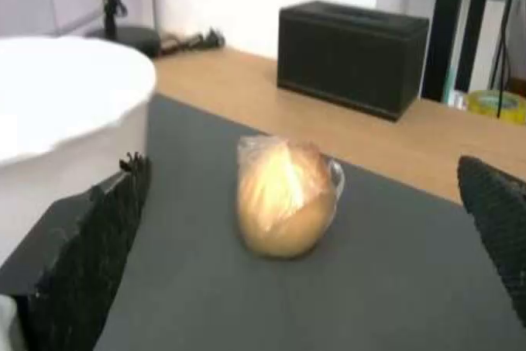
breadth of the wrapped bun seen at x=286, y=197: 8.3 centimetres
